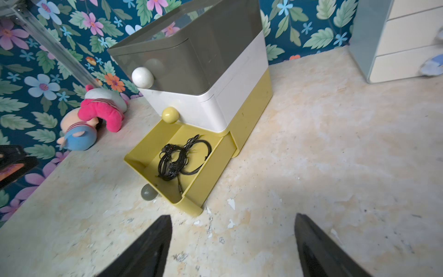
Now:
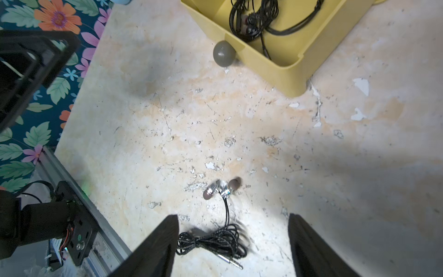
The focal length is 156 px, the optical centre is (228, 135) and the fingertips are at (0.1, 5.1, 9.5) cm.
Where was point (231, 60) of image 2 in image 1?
[155, 194]
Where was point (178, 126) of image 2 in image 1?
[103, 261]
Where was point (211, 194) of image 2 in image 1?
out of view
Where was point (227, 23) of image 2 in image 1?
[156, 169]
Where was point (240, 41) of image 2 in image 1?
[154, 187]
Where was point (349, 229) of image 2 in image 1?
out of view
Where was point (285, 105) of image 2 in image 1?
[191, 223]
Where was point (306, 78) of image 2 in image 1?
[199, 204]
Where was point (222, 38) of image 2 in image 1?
[147, 182]
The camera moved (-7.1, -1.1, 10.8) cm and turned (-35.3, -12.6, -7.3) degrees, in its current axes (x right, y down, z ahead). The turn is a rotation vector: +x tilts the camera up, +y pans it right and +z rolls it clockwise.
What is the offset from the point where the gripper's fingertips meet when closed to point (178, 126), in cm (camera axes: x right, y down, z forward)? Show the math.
Match in image 1: (103, 261)
Lens distortion: small, but non-square pixels can throw off triangulation
Depth by eye ≈ 24.9 cm
Right of the camera = (x - centre x) · depth / focal length = (178 - 228) · 24.9 / 156 = -8.0 cm
Down from the camera = (y - centre y) · depth / focal length = (126 - 135) · 24.9 / 156 = -1.4 cm
From the fingertips = (right, down, depth) - fingertips = (-8.0, -1.4, 24.9) - (0.1, 5.1, 9.5) = (-8.1, -6.5, 15.4) cm
Between the fingers? no
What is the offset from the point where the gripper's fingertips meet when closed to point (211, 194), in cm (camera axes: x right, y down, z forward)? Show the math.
Match in image 1: out of view, so can't triangulate
Depth by eye ≈ 19.2 cm
Right of the camera ≈ -2.1 cm
Down from the camera ≈ 6.8 cm
From the fingertips = (right, down, depth) - fingertips = (-2.1, 6.8, 19.2) - (0.1, 5.1, 9.5) = (-2.2, 1.7, 9.7) cm
Between the fingers? no
